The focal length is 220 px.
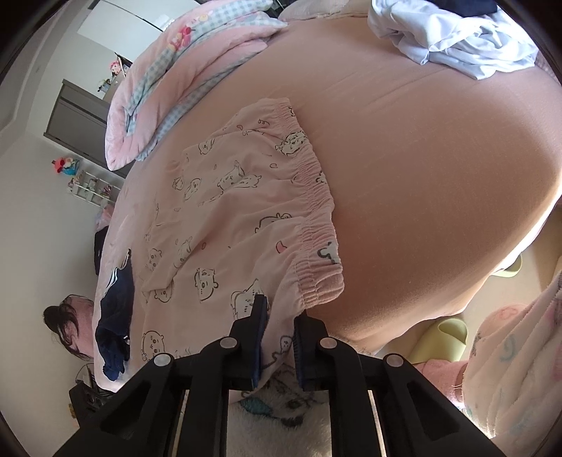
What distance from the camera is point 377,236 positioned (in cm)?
12.8

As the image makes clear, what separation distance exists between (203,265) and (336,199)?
0.138 m

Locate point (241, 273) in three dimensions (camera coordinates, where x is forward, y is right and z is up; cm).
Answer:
(16.4, -3.1, -2.2)

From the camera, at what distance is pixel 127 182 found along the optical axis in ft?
3.616

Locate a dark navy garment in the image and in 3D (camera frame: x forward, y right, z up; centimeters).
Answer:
[114, 330], at (31.1, -33.2, -17.1)

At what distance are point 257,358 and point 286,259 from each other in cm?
7.0

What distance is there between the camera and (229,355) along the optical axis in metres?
0.070

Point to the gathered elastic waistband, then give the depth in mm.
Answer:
(316, 197), 155 mm

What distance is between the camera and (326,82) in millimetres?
226

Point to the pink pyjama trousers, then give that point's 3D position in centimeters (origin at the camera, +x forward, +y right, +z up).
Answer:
(246, 225), at (18.2, -3.0, 1.7)

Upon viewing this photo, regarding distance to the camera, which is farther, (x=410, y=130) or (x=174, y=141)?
(x=174, y=141)

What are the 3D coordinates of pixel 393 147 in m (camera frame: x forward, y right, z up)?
(0.138, 0.086, 0.074)

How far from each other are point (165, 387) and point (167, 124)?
1.032 meters

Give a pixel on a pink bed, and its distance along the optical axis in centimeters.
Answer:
[439,168], 11.1 centimeters

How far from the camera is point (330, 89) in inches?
8.46

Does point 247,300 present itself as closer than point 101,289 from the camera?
Yes

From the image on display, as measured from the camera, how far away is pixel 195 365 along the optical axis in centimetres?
6.4

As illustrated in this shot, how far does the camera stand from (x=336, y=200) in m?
0.155

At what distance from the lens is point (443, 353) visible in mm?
337

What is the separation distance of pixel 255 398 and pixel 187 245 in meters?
0.180

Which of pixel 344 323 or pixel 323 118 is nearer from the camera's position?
pixel 344 323
